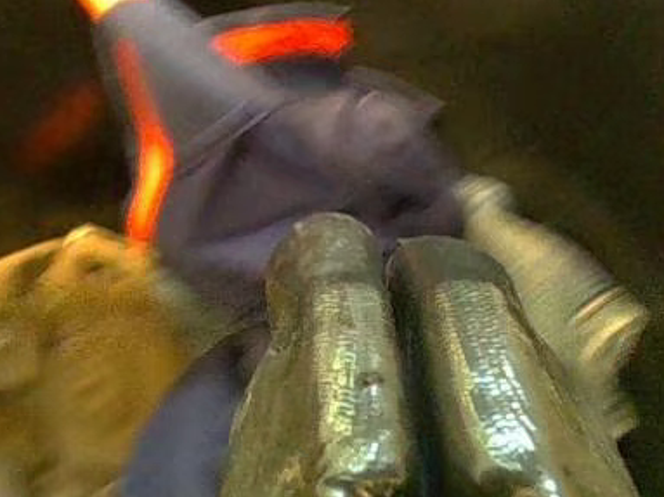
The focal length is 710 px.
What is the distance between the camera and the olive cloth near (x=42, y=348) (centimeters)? 29.1
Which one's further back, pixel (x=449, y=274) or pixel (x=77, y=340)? pixel (x=77, y=340)
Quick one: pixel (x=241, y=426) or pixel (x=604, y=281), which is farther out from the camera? pixel (x=604, y=281)
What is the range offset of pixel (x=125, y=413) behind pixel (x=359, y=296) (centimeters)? 21.2
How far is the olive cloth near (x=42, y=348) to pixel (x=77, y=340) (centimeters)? 1.4
